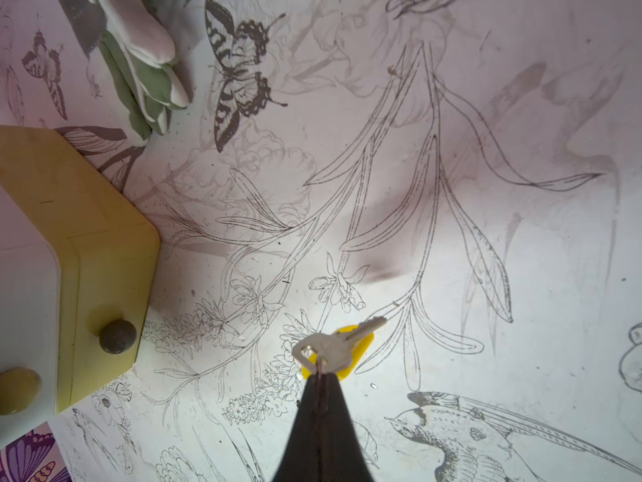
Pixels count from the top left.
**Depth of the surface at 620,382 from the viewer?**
The camera is 123 mm from the surface at 620,382.

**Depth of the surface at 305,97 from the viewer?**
The camera is 161 mm from the surface at 305,97.

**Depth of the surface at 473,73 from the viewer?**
The camera is 123 mm from the surface at 473,73.

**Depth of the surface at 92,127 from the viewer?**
The camera is 270 mm from the surface at 92,127.

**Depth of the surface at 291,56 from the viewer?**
The camera is 159 mm from the surface at 291,56.

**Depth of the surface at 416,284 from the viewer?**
The camera is 155 mm from the surface at 416,284.

